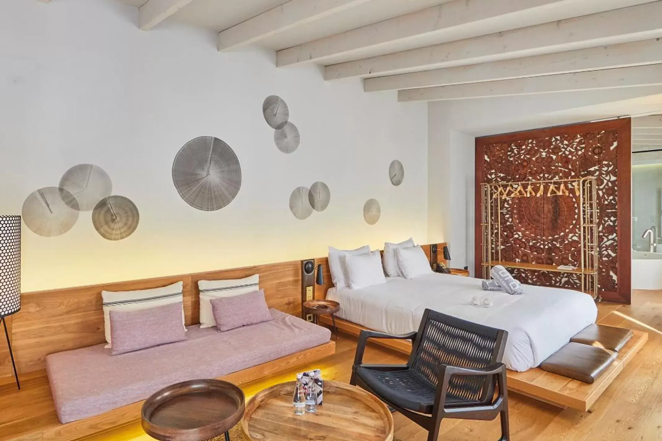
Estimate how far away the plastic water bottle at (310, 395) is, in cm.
212.1
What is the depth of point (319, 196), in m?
4.906
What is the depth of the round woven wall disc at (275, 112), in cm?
447.3
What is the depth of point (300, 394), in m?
2.121
